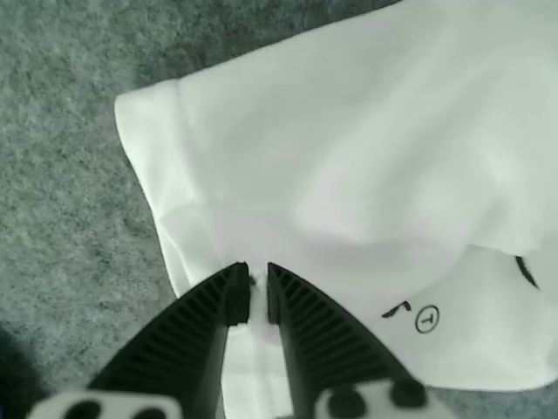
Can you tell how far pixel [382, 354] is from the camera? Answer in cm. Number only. 8.9
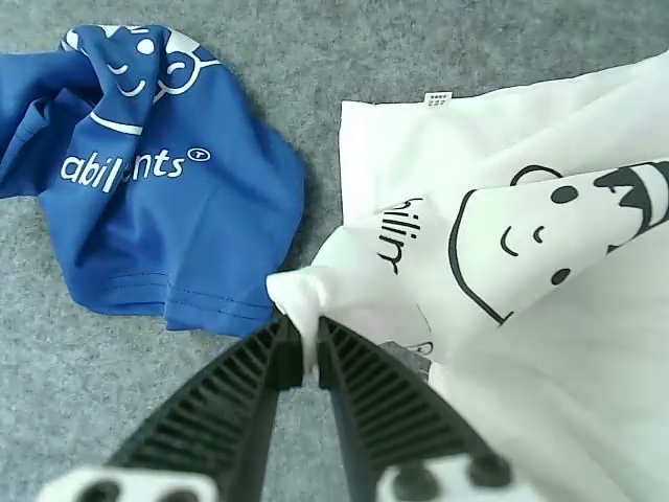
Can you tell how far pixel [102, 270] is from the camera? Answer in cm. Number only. 26.0
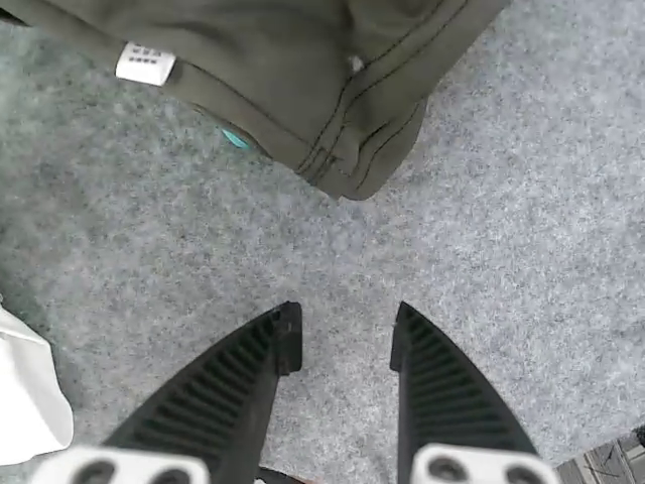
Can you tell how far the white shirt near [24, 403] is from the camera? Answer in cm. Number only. 21.6
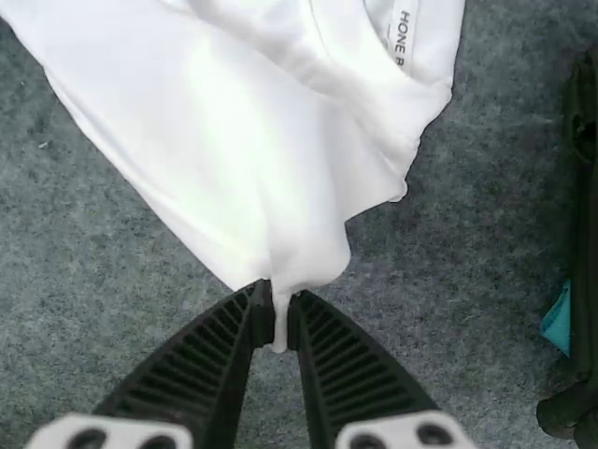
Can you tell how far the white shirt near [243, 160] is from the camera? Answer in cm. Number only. 14.4
